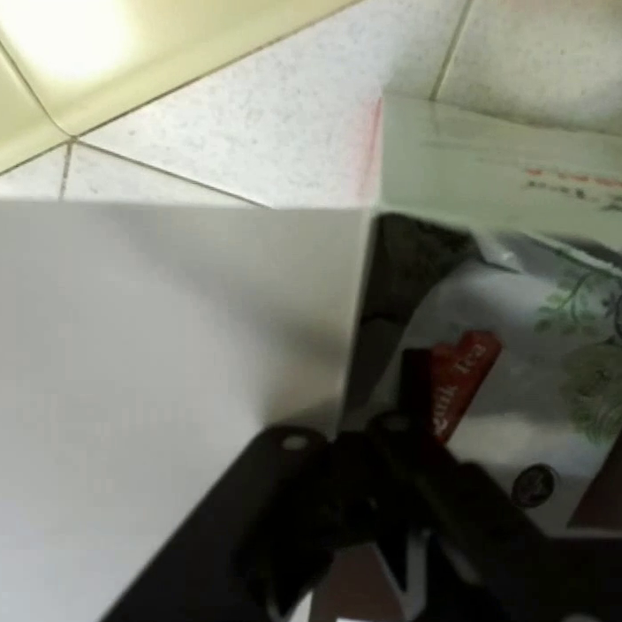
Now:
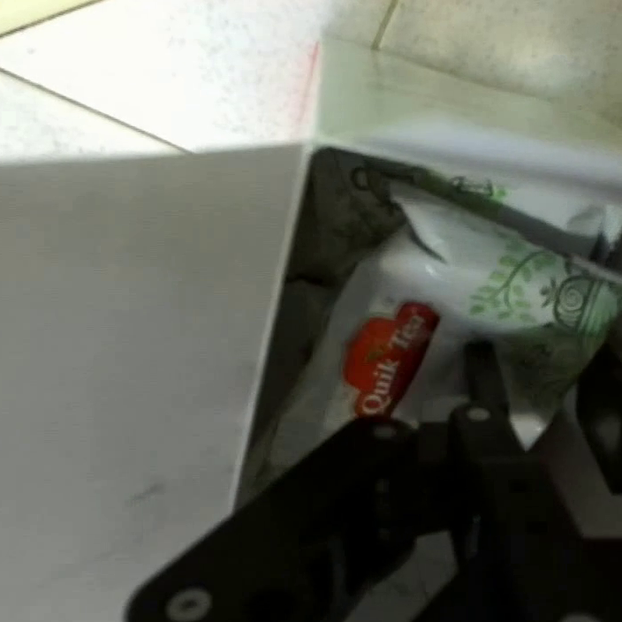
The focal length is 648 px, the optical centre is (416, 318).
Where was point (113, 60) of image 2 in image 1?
[201, 134]
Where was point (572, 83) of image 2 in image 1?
[621, 113]
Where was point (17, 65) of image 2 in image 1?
[120, 146]
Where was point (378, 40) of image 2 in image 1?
[435, 92]
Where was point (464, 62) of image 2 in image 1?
[516, 104]
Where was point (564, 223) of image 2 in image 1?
[620, 248]
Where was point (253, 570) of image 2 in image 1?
on the gripper
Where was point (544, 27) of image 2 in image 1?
[590, 65]
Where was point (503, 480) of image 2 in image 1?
on the gripper
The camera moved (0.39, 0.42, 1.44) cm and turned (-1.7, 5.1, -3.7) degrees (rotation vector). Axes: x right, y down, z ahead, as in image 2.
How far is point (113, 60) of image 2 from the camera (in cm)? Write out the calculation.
Match in image 1: (201, 134)
Lens distortion: small
With the camera's turn undone = (201, 134) rotated by (1.7, -5.1, 3.7) degrees = (146, 90)
Parallax in x = 146 - 113 = 33 px
Pixels from centre = 146 - 416 = -270 px
Depth = (focal length * move right - pixels from centre * move ahead) / parallax = (648 * 0.39 - (-270) * 1.44) / 33 = (252.72 - (-388.8)) / 33 = 641.52 / 33 = 19.4 cm
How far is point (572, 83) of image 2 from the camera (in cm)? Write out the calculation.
Match in image 1: (621, 113)
Lens distortion: small
With the camera's turn undone = (621, 113) rotated by (1.7, -5.1, 3.7) degrees = (574, 109)
Parallax in y = 109 - 83 = 26 px
Pixels from centre = 109 - 318 = -209 px
Depth = (focal length * move down - pixels from centre * move ahead) / parallax = (648 * 0.42 - (-209) * 1.44) / 26 = (272.16 - (-300.96)) / 26 = 573.12 / 26 = 22.0 cm
